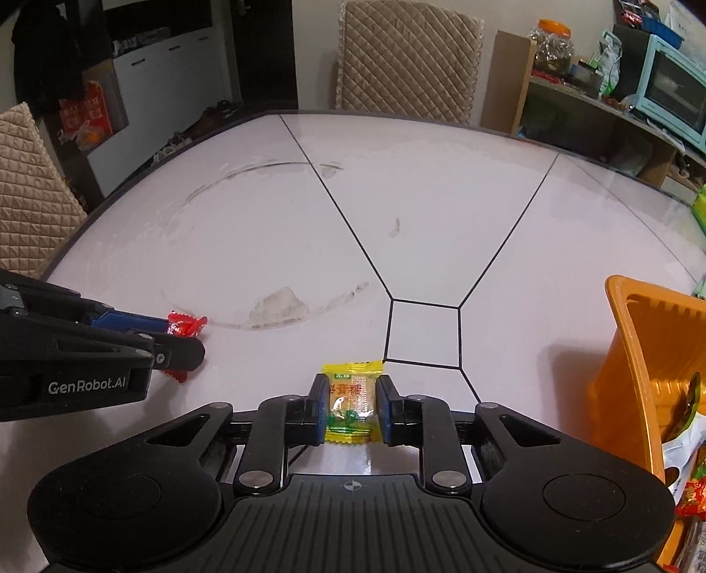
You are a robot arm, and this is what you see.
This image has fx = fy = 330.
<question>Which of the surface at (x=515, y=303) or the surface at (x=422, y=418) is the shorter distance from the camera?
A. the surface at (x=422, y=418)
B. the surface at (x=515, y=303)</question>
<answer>A</answer>
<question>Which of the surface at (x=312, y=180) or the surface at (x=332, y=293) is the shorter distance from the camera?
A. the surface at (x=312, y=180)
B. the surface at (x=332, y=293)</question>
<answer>B</answer>
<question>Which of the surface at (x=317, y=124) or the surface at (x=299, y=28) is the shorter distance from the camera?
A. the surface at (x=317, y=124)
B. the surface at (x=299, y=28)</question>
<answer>A</answer>
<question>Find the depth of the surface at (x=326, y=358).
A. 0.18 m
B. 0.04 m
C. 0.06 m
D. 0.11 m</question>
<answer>A</answer>
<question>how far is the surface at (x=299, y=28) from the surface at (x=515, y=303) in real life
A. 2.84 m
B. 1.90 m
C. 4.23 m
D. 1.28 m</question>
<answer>D</answer>
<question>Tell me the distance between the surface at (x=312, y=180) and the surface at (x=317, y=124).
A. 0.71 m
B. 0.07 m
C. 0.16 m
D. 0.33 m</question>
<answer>C</answer>
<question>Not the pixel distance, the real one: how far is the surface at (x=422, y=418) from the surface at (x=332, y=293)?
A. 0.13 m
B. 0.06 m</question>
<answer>A</answer>
